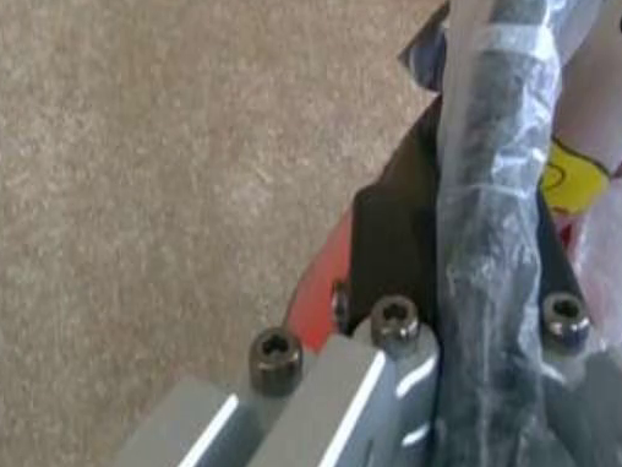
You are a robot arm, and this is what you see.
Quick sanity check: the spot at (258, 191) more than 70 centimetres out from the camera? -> nope
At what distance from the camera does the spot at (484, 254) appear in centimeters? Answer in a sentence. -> The camera is 9.7 centimetres from the spot at (484, 254).
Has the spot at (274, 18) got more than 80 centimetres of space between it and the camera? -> nope
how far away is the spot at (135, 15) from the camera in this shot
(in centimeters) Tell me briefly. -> About 52.6 centimetres from the camera.
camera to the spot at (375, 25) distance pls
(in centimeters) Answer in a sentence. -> The spot at (375, 25) sits about 58.2 centimetres away.
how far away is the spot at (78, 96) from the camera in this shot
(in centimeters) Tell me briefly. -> 49.4 centimetres, roughly.
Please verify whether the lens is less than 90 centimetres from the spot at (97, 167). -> yep
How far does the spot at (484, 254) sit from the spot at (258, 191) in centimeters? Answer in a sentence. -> It comes to 41.3 centimetres.
